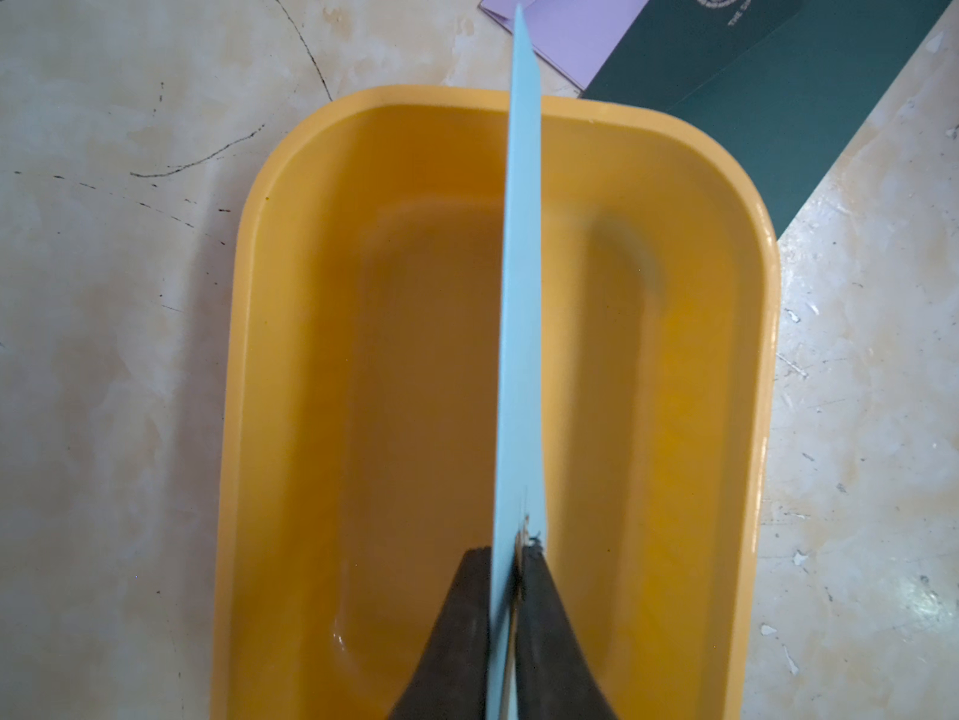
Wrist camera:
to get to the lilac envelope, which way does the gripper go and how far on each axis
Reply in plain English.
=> The lilac envelope is 4 centimeters right, 13 centimeters up and 16 centimeters forward.
